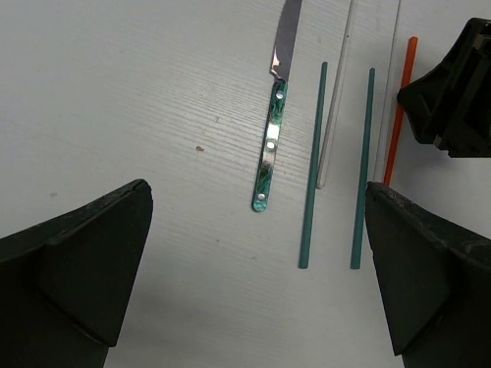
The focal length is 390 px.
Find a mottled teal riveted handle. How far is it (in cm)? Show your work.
Location: (279, 91)
Opposite edges: (257, 211), (281, 81)
Apparent size = √((281 - 257)² + (211 - 81)²) = 132 px
Real size ≈ 11.7 cm
Depth = focal length × real size / apparent size = 390 × 11.7 / 132 = 34.6 cm
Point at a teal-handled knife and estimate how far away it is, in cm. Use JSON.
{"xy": [290, 18], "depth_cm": 36.1}
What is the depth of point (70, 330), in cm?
9.1
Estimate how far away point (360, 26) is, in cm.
37.5
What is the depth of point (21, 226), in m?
0.295
